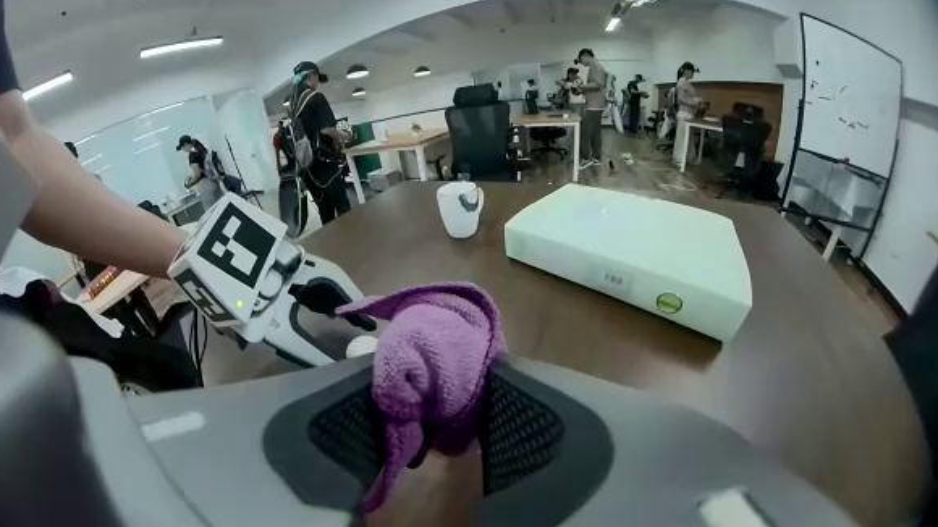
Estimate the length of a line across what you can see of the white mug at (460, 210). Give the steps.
Actual size: about 7.8 cm
Opposite edges: (439, 210), (481, 210)
Size in the image = 481 - 439 = 42 px
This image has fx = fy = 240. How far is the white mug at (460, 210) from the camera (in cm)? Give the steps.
Distance = focal length * actual size / size in the image = 240 * 7.8 / 42 = 44.6 cm
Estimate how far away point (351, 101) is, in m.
4.708
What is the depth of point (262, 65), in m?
3.560
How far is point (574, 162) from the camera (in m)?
2.570
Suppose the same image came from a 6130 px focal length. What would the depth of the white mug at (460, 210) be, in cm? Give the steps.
Distance = focal length * actual size / size in the image = 6130 * 7.8 / 42 = 1138.4 cm
